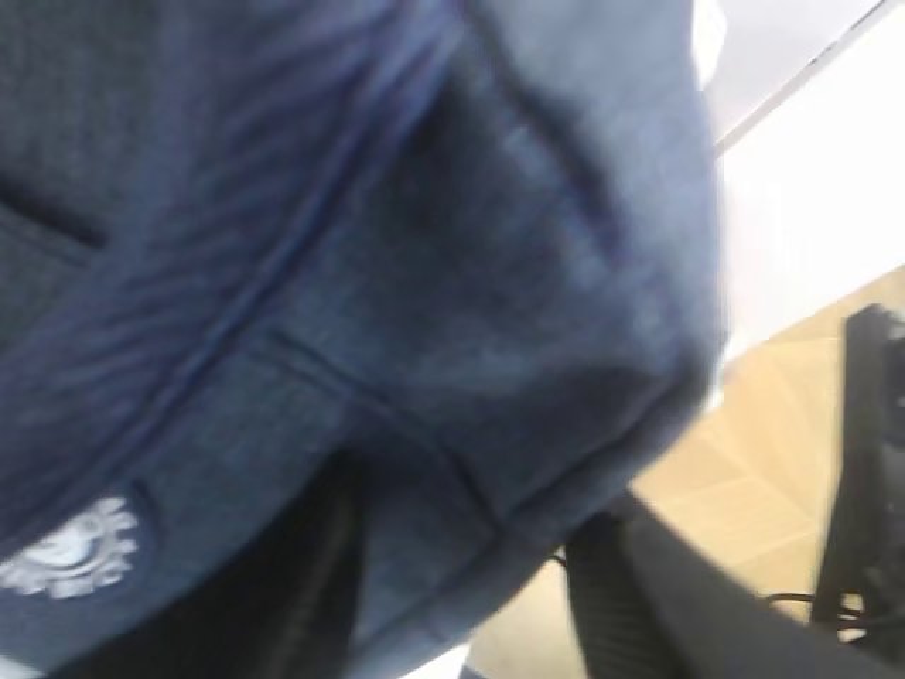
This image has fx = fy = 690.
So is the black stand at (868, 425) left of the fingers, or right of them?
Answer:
To bring the tool in line with the black stand at (868, 425), nudge it right.
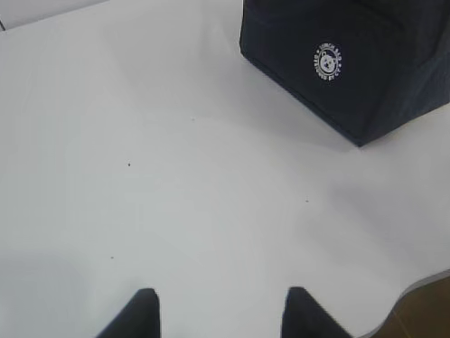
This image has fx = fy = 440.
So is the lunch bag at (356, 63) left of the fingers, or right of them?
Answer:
To bring the tool in line with the lunch bag at (356, 63), nudge it right.
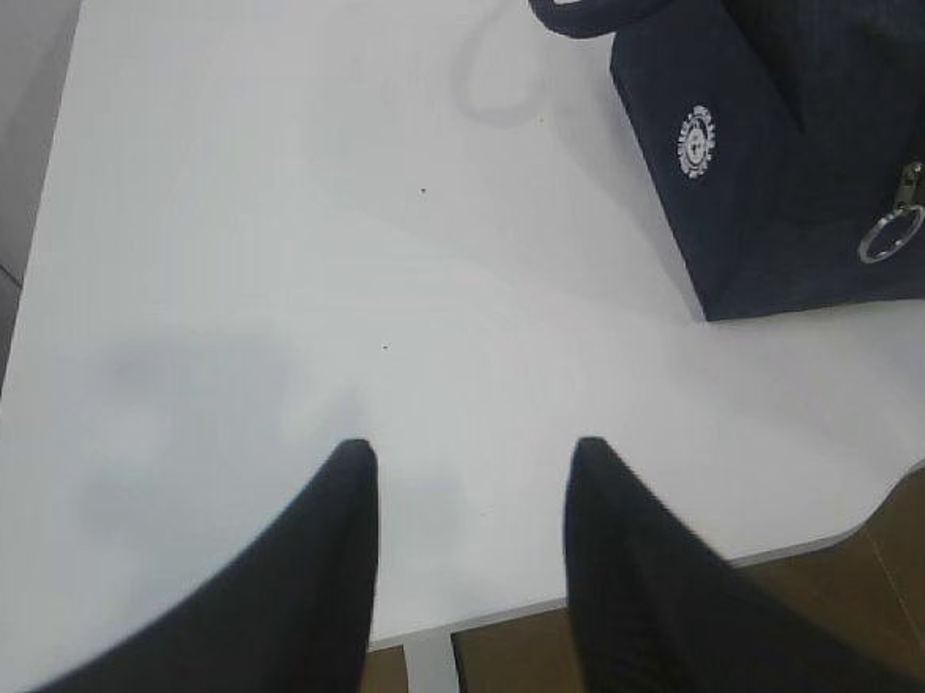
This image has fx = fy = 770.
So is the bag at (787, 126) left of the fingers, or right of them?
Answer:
To bring the tool in line with the bag at (787, 126), nudge it right.
